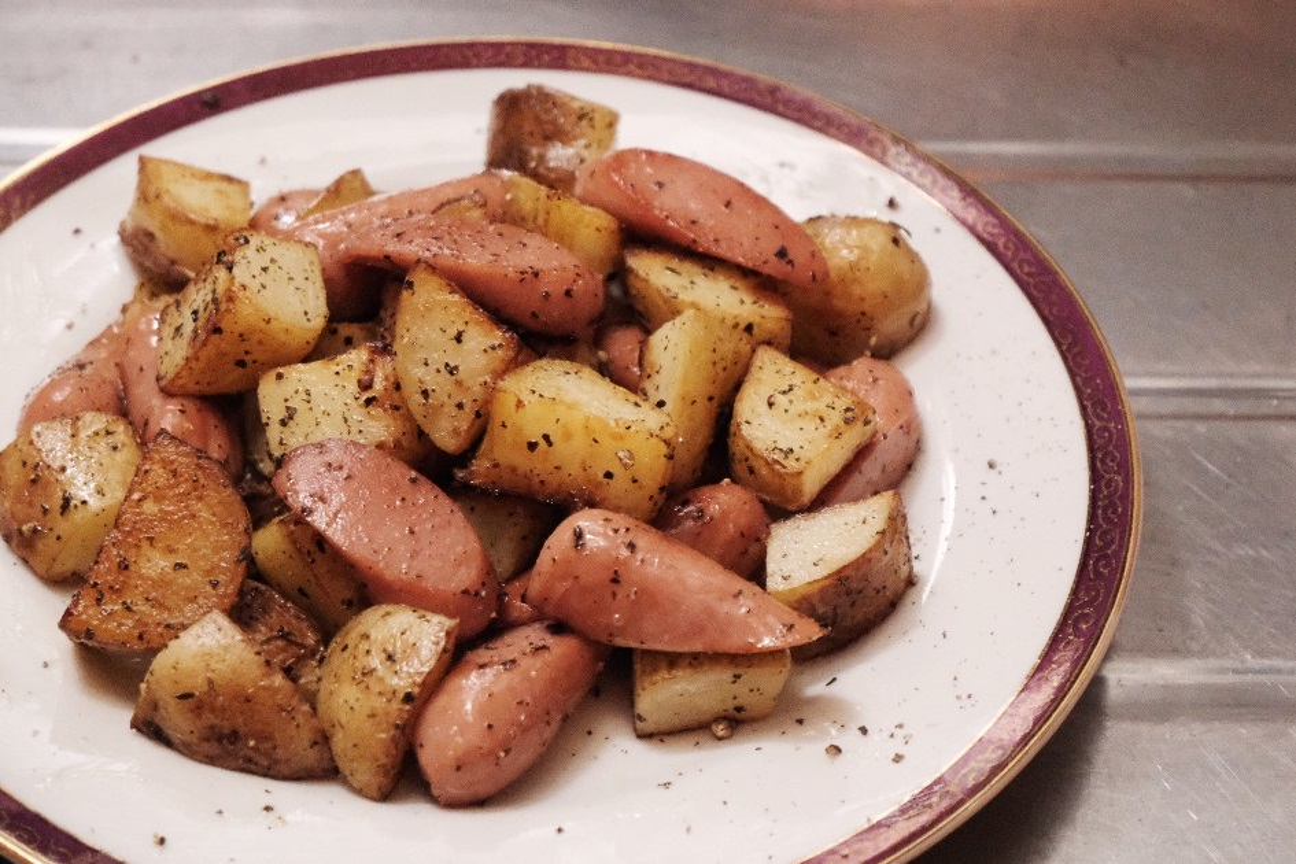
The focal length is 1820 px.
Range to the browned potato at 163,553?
About 0.386 metres
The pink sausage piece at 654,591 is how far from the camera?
About 0.377 metres
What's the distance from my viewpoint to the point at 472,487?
About 0.411 metres
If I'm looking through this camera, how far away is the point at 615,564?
About 0.378 metres
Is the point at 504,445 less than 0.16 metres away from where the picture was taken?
No
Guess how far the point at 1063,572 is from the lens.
About 0.395 metres
